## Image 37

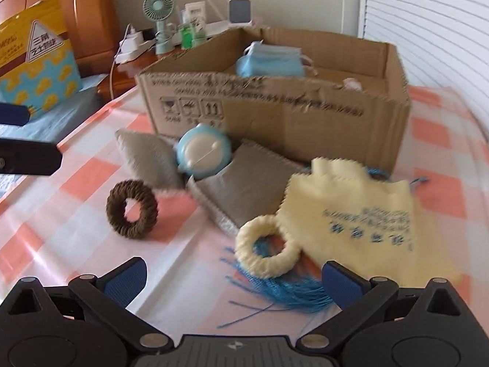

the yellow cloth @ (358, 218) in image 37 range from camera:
17 cm
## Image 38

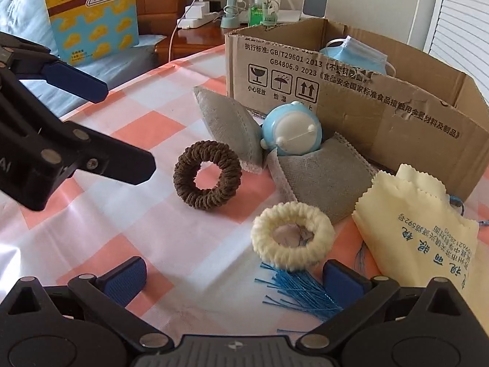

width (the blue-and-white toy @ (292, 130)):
4 cm
